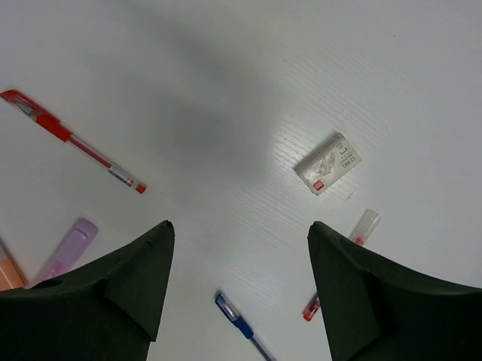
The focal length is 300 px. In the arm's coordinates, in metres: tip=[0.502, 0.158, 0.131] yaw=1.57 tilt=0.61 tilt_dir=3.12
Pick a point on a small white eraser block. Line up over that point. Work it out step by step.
Small white eraser block: pixel (330, 162)
Spot straight below the gripper: (239, 170)
Error right in the picture ≈ 0.084 m
Error up in the picture ≈ 0.010 m
Picture right, in the arm's axes = (cos(yaw), sin(yaw)) = (cos(1.57), sin(1.57)) = (0.001, 1.000)
Picture up, in the arm's axes = (-sin(yaw), cos(yaw)) = (-1.000, 0.001)
Move = error right * picture right + error up * picture up = 0.084 * (0.001, 1.000) + 0.010 * (-1.000, 0.001) = (-0.010, 0.084) m
Goal = tip + move = (0.502, 0.158) + (-0.010, 0.084) = (0.492, 0.242) m
Distance to move = sqrt((-0.010)^2 + 0.084^2) = 0.085 m
Lined up to begin with (within 0.02 m)? 0.085 >= 0.02, so no
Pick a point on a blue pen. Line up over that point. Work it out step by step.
Blue pen: pixel (230, 311)
Spot straight below the gripper: (239, 170)
Error right in the picture ≈ -0.012 m
Error up in the picture ≈ -0.160 m
Picture right, in the arm's axes = (cos(yaw), sin(yaw)) = (cos(1.57), sin(1.57)) = (0.001, 1.000)
Picture up, in the arm's axes = (-sin(yaw), cos(yaw)) = (-1.000, 0.001)
Move = error right * picture right + error up * picture up = -0.012 * (0.001, 1.000) + (-0.160) * (-1.000, 0.001) = (0.160, -0.012) m
Goal = tip + move = (0.502, 0.158) + (0.160, -0.012) = (0.662, 0.146) m
Distance to move = sqrt(0.160^2 + (-0.012)^2) = 0.160 m
Lined up to begin with (within 0.02 m)? 0.160 >= 0.02, so no
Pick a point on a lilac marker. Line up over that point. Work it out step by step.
Lilac marker: pixel (84, 231)
Spot straight below the gripper: (239, 170)
Error right in the picture ≈ -0.153 m
Error up in the picture ≈ -0.058 m
Picture right, in the arm's axes = (cos(yaw), sin(yaw)) = (cos(1.57), sin(1.57)) = (0.001, 1.000)
Picture up, in the arm's axes = (-sin(yaw), cos(yaw)) = (-1.000, 0.001)
Move = error right * picture right + error up * picture up = -0.153 * (0.001, 1.000) + (-0.058) * (-1.000, 0.001) = (0.058, -0.153) m
Goal = tip + move = (0.502, 0.158) + (0.058, -0.153) = (0.560, 0.005) m
Distance to move = sqrt(0.058^2 + (-0.153)^2) = 0.164 m
Lined up to begin with (within 0.02 m)? 0.164 >= 0.02, so no
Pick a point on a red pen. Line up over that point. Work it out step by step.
Red pen: pixel (35, 112)
Spot straight below the gripper: (239, 170)
Error right in the picture ≈ -0.184 m
Error up in the picture ≈ 0.056 m
Picture right, in the arm's axes = (cos(yaw), sin(yaw)) = (cos(1.57), sin(1.57)) = (0.001, 1.000)
Picture up, in the arm's axes = (-sin(yaw), cos(yaw)) = (-1.000, 0.001)
Move = error right * picture right + error up * picture up = -0.184 * (0.001, 1.000) + 0.056 * (-1.000, 0.001) = (-0.056, -0.184) m
Goal = tip + move = (0.502, 0.158) + (-0.056, -0.184) = (0.446, -0.026) m
Distance to move = sqrt((-0.056)^2 + (-0.184)^2) = 0.192 m
Lined up to begin with (within 0.02 m)? 0.192 >= 0.02, so no
